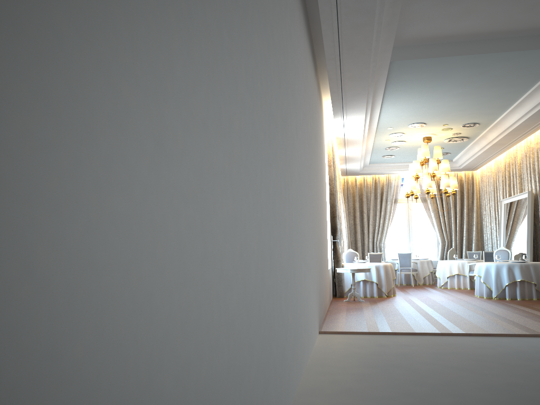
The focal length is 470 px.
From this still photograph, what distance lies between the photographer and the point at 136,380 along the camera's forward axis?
1089 mm

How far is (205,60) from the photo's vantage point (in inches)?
67.4

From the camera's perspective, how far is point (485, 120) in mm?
11567

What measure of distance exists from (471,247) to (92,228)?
18.2 m

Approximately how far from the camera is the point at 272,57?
3304 mm

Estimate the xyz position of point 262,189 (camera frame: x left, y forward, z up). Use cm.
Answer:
(4, 275, 7)

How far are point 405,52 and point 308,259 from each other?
14.2ft

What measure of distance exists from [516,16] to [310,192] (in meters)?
4.12

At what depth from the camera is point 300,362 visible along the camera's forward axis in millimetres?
4401

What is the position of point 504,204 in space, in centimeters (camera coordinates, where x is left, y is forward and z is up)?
(-699, 1397, -5)

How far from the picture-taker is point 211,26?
5.91ft

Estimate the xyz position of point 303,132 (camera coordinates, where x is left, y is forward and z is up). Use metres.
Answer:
(-0.40, 5.48, 0.82)

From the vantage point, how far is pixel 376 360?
16.8 feet

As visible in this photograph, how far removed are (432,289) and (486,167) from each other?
5.24 meters

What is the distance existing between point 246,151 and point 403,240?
23026 millimetres

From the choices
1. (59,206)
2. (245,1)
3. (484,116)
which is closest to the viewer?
(59,206)

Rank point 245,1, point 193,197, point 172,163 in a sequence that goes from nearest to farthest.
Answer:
point 172,163
point 193,197
point 245,1

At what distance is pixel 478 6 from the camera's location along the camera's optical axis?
6592mm

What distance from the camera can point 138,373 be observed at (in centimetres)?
110

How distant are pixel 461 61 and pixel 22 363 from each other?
8479mm

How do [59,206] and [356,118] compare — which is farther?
[356,118]

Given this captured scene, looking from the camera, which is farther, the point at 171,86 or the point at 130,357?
the point at 171,86

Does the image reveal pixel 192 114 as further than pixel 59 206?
Yes
